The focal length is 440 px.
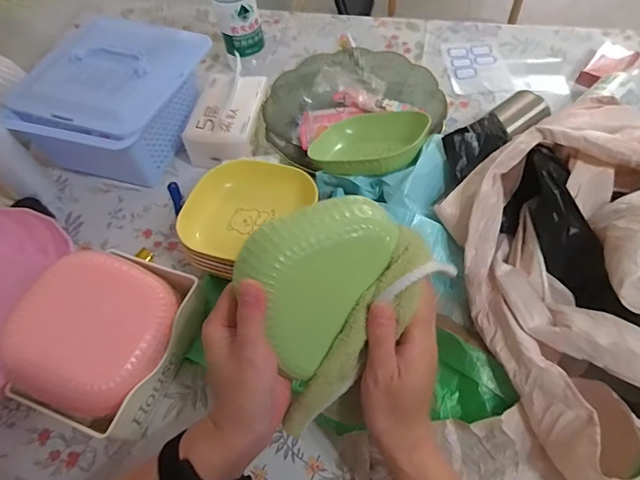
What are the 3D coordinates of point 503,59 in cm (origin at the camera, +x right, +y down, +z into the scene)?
(29.5, -28.9, 68.5)

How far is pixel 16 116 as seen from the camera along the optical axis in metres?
0.559

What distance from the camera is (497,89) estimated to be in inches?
25.48

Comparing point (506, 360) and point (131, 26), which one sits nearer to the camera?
point (506, 360)

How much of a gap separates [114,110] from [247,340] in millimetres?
385

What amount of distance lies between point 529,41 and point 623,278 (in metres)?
0.515

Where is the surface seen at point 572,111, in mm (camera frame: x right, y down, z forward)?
(296, -150, 500)

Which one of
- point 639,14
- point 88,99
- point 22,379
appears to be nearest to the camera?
point 22,379

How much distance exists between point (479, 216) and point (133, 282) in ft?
1.131

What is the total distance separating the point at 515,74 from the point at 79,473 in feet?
2.470

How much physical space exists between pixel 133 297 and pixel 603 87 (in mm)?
626

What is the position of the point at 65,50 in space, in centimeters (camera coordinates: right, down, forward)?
(-34.6, -25.8, 59.2)

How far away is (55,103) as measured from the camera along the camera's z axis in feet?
1.787

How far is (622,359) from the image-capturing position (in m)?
0.355

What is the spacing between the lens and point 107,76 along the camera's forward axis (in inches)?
21.59

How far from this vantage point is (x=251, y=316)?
30.1 centimetres

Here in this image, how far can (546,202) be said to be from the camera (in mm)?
412

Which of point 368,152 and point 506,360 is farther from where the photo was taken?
point 368,152

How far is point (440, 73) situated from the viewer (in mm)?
677

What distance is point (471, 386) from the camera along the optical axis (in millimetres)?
414

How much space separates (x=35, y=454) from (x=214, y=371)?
257 mm

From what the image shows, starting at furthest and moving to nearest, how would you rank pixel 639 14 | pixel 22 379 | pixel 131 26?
pixel 639 14, pixel 131 26, pixel 22 379

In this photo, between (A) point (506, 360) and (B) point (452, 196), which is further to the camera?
(B) point (452, 196)
